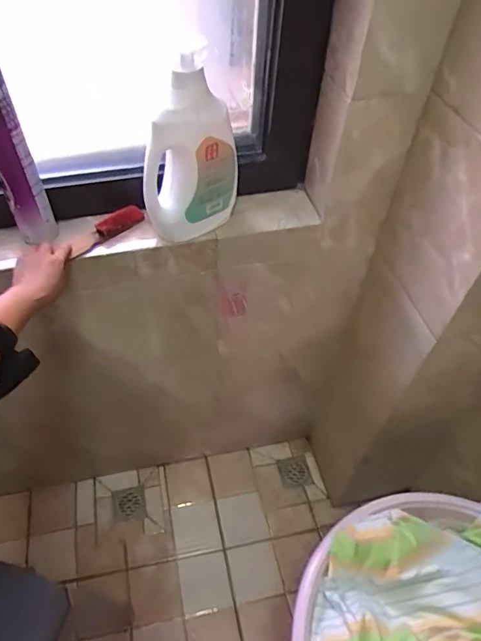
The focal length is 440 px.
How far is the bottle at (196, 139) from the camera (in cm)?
72.6
